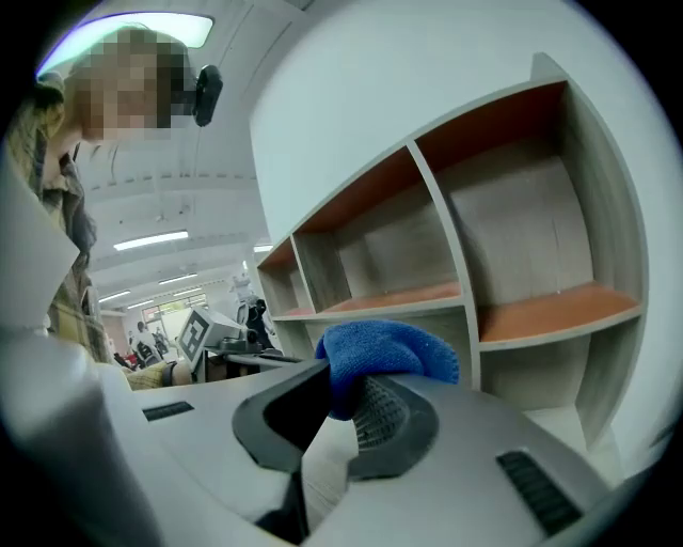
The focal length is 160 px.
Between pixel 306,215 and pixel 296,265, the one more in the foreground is pixel 306,215.
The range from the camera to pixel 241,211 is 2.575 m.
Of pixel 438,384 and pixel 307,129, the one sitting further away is pixel 307,129.
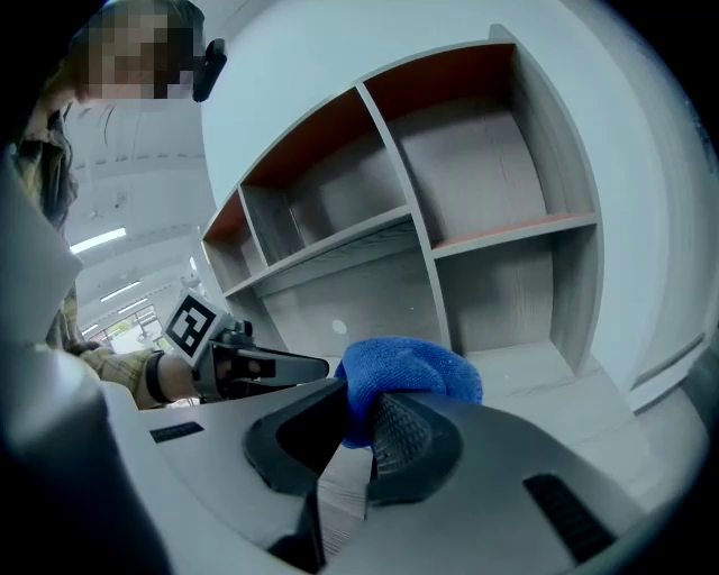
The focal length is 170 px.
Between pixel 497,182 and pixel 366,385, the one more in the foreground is pixel 366,385.
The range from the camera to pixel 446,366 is 0.089 m.
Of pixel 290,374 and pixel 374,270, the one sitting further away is pixel 374,270.
